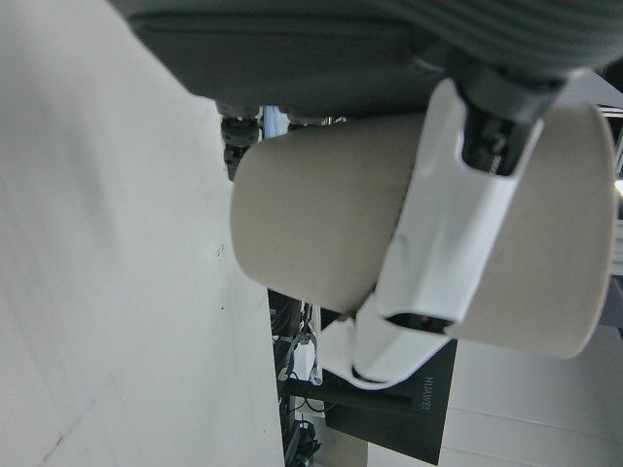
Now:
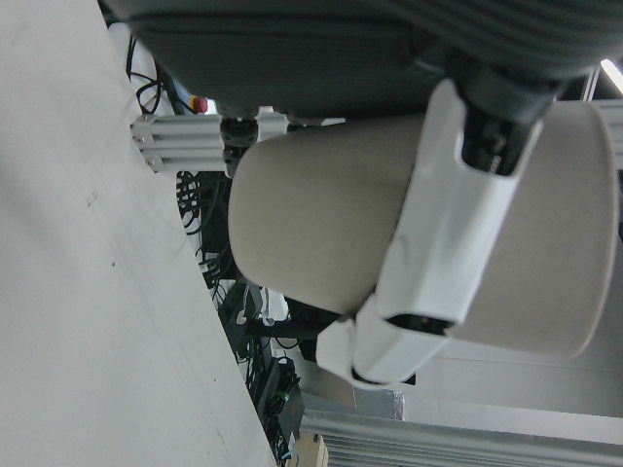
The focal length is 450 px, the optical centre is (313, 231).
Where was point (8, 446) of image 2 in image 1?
[139, 448]
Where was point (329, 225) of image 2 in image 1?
moved
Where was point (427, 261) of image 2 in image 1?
moved
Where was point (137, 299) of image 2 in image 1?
[234, 331]
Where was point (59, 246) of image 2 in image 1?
[200, 272]
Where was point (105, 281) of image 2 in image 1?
[219, 310]
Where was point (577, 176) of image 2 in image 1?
moved
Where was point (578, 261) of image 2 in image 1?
moved
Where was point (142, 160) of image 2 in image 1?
hidden
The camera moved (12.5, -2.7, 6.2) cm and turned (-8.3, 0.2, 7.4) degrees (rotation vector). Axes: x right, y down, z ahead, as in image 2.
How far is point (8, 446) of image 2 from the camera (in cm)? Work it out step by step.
Same point in image 1: (139, 448)
Lens distortion: small
Corrected for the turn = (139, 448) rotated by (8.3, -0.2, -7.4) degrees = (171, 392)
Parallax in x = 171 - 8 = 163 px
Pixels from centre = 171 - 313 = -142 px
Depth = (focal length * move right - pixels from centre * move ahead) / parallax = (450 * 12.5 - (-142) * 6.2) / 163 = (5625 - (-880.4)) / 163 = 6505.4 / 163 = 39.9 cm
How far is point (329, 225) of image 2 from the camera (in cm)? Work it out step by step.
Same point in image 1: it moved, so can't triangulate
Depth by eye: about 10.8 cm
